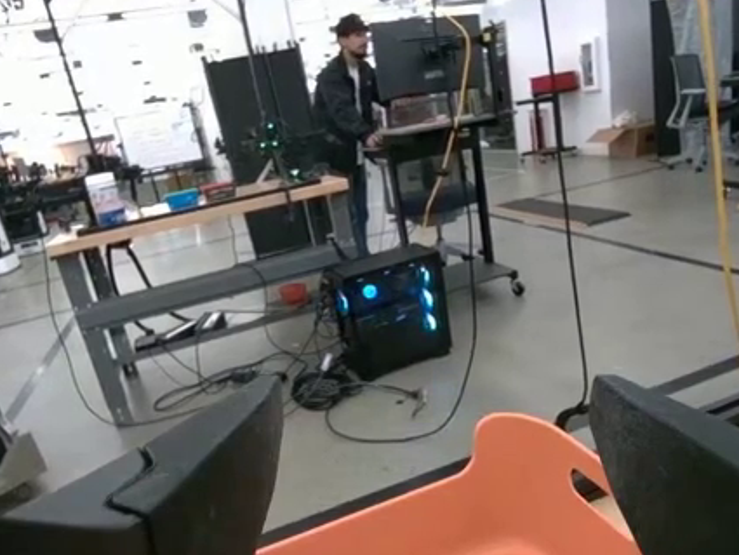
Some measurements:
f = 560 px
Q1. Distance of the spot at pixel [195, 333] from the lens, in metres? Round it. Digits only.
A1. 2.17

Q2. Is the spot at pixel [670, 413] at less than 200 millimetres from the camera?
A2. Yes

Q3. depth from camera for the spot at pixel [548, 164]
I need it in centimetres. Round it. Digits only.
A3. 491

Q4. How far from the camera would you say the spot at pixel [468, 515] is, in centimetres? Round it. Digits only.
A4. 31

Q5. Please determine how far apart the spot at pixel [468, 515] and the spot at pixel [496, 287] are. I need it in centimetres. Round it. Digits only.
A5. 244

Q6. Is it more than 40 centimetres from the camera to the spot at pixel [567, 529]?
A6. No

